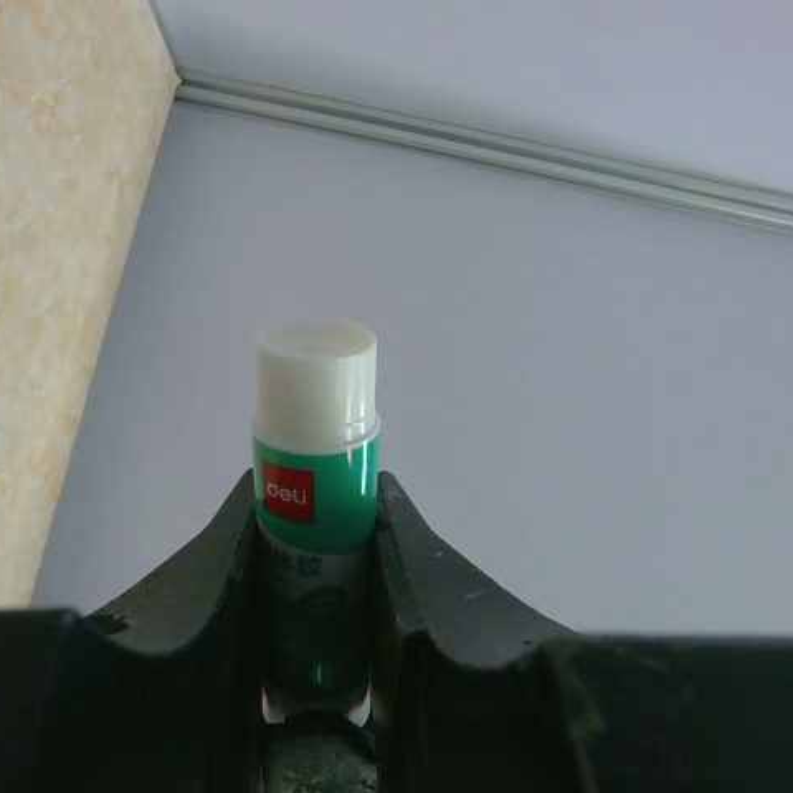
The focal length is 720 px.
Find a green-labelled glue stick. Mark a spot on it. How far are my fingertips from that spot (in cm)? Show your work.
Where the fingertips would meet: at (320, 489), depth ≈ 14.9 cm
Green-labelled glue stick: at (316, 422), depth ≈ 10.1 cm
Ahead = object depth - fingertip depth = 10.1 - 14.9 = -4.8 cm
Right of the fingertips ≈ -0.1 cm
Down from the fingertips ≈ -1.6 cm
Straight-line distance = √(ahead² + right² + down²) = √((-4.8)² + (-0.1)² + (-1.6)²) = 5.1 cm
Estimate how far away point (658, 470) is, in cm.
76.1
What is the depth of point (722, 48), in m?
0.605
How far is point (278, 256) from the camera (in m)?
0.803
